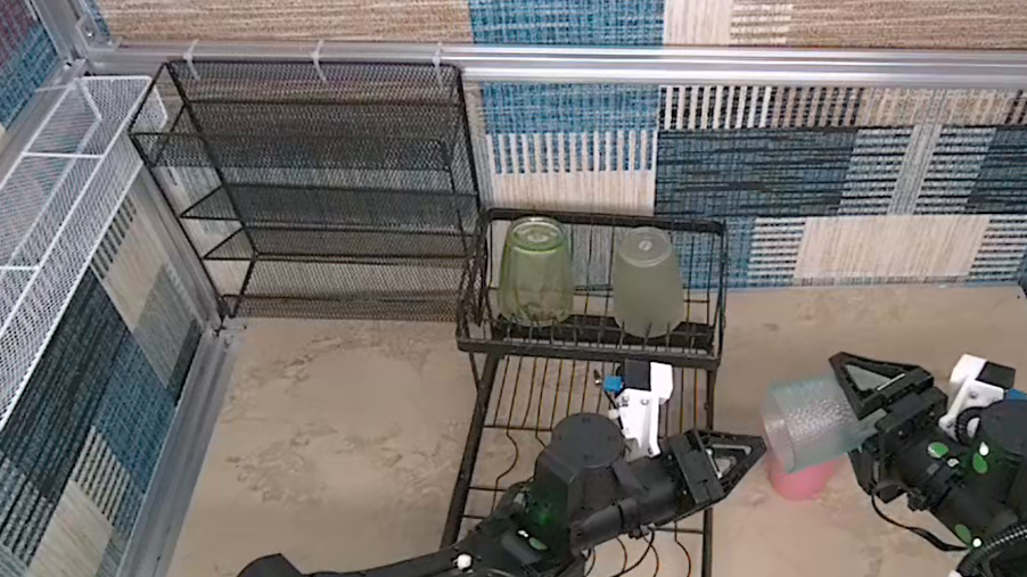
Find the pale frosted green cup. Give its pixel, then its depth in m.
(648, 258), 0.856 m
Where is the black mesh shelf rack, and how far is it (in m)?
(311, 188), 1.128 m
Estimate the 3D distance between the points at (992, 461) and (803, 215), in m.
0.644
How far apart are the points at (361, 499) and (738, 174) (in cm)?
62.9
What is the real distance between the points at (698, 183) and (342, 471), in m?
0.588
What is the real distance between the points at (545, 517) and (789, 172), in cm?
65.5
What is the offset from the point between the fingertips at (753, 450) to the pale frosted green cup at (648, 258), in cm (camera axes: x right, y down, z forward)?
-9.4, -18.5, 5.2
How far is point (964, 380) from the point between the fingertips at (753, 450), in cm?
19.3
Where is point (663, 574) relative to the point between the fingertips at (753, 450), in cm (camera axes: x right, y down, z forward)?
-7.2, 14.9, 14.7
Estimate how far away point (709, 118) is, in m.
1.067
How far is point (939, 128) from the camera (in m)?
1.083
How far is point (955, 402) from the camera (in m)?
0.720
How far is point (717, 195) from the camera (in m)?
1.161
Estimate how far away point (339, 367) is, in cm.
116.6
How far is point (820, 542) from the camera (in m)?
0.988
